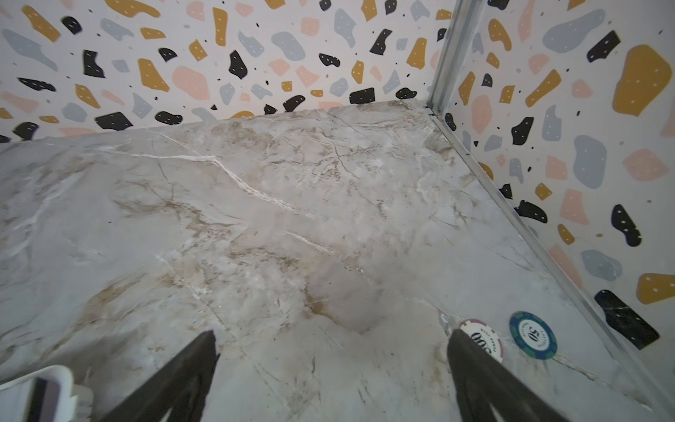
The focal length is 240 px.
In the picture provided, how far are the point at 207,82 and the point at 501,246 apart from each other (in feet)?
1.754

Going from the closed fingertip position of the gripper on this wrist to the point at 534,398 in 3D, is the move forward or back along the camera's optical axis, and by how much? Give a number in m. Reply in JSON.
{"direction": "back", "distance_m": 0.032}

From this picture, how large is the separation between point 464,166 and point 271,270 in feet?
1.089

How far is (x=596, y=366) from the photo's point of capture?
218mm

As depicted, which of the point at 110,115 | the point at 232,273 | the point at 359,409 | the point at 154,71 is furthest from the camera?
the point at 110,115

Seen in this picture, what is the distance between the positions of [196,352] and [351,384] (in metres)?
0.175

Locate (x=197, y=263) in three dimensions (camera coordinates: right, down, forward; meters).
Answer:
(-0.161, 0.061, 0.281)

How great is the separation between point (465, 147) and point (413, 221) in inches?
10.68

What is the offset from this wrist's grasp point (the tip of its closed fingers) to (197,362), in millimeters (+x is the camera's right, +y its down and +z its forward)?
(-46, -1, -13)

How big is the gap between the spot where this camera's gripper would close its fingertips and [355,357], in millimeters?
153

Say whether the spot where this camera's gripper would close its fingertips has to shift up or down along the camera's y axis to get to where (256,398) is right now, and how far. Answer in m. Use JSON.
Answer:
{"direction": "down", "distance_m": 0.103}

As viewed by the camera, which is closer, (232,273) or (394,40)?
(232,273)

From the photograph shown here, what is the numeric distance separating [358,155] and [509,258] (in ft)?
0.809

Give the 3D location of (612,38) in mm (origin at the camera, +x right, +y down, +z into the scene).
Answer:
(304, -173, 257)

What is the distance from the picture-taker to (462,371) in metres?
0.084

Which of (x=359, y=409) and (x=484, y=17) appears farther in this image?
(x=484, y=17)

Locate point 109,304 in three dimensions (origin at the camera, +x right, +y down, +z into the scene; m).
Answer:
(-0.239, 0.095, 0.253)

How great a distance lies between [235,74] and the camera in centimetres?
43.8

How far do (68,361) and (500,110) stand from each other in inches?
24.85

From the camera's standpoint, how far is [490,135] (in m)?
0.423

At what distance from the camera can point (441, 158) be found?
394 millimetres

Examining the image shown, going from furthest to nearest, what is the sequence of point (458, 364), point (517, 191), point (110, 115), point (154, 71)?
point (110, 115) → point (154, 71) → point (517, 191) → point (458, 364)

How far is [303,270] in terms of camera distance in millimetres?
276

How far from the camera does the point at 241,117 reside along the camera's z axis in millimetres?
468

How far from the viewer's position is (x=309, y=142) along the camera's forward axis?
0.419 metres

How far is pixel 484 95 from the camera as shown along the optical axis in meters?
0.427

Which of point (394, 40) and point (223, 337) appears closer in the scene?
point (223, 337)
